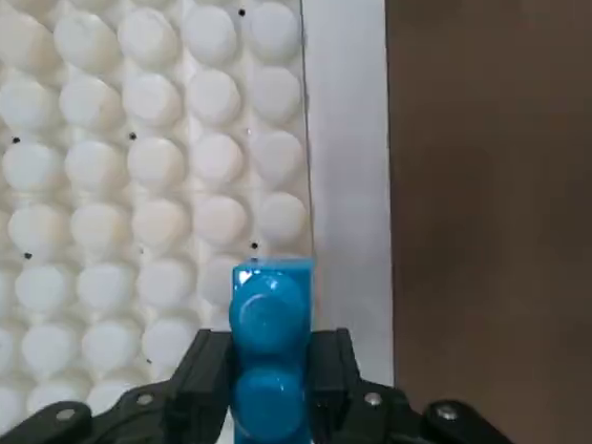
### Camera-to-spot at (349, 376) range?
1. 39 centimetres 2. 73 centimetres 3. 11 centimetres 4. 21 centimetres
3.

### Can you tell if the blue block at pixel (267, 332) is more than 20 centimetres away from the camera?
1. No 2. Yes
1.

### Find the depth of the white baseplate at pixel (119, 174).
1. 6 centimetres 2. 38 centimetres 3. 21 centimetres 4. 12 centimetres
3.

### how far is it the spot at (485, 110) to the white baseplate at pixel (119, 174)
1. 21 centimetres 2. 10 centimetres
1.

